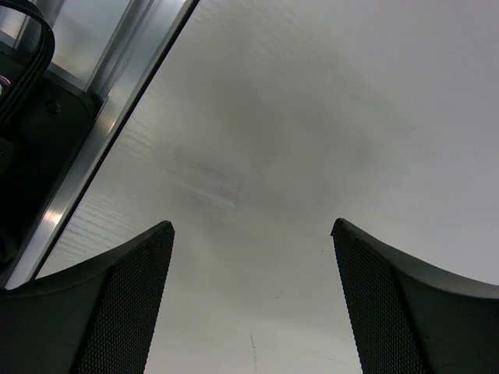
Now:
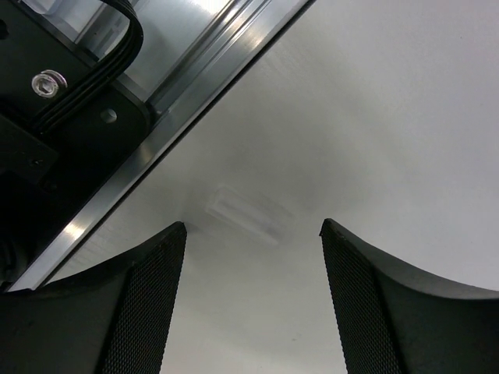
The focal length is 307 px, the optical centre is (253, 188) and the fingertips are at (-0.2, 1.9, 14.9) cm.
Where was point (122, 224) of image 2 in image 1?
[95, 204]
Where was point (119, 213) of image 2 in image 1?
[89, 194]
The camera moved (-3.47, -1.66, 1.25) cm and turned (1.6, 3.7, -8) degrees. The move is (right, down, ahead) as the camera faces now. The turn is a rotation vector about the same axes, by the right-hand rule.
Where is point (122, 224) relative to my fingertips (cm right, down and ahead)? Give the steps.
Same point in image 1: (95, 204)
Lens distortion: small
Without the rotation = (95, 204) rotated by (-1.6, -3.7, 8) degrees = (68, 189)
Disparity in x = 68 - 122 = -54 px
Pixels from centre = 68 - 253 = -185 px
Depth = (focal length * move right - pixels from centre * move ahead) / disparity = (307 * (-3.47) - (-185) * 1.25) / (-54) = (-1065.29 - (-231.25)) / (-54) = -834.04 / (-54) = 15.4 cm
Right of the camera = (x - centre x) * depth / focal length = (122 - 253) * 15.4 / 307 = -6.6 cm
Down from the camera = (y - centre y) * depth / focal length = (224 - 188) * 15.4 / 307 = 1.8 cm
Offset = (right, down, depth) - fingertips = (-6.6, 1.8, 15.4) - (-0.2, 1.9, 14.9) = (-6.4, -0.1, 0.5) cm
If I closed now, would that point be between the fingertips? no
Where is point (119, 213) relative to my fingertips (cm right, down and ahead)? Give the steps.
Same point in image 1: (89, 194)
Lens distortion: small
Without the rotation = (89, 194) rotated by (-1.6, -3.7, 8) degrees = (63, 178)
Disparity in x = 63 - 119 = -56 px
Pixels from centre = 63 - 253 = -190 px
Depth = (focal length * move right - pixels from centre * move ahead) / disparity = (307 * (-3.47) - (-190) * 1.25) / (-56) = (-1065.29 - (-237.5)) / (-56) = -827.79 / (-56) = 14.8 cm
Right of the camera = (x - centre x) * depth / focal length = (119 - 253) * 14.8 / 307 = -6.5 cm
Down from the camera = (y - centre y) * depth / focal length = (213 - 188) * 14.8 / 307 = 1.2 cm
Offset = (right, down, depth) - fingertips = (-6.5, 1.2, 14.8) - (-0.2, 1.9, 14.9) = (-6.3, -0.7, -0.1) cm
If I closed now, would that point be between the fingertips? no
